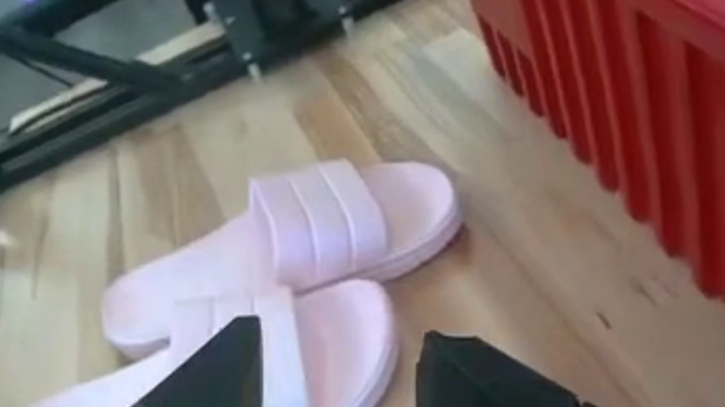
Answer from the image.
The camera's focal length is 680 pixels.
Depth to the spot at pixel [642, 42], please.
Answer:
292 mm
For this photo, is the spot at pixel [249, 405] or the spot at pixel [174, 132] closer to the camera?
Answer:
The spot at pixel [249, 405]
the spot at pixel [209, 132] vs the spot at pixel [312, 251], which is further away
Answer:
The spot at pixel [209, 132]
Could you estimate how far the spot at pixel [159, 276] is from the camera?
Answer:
461 mm
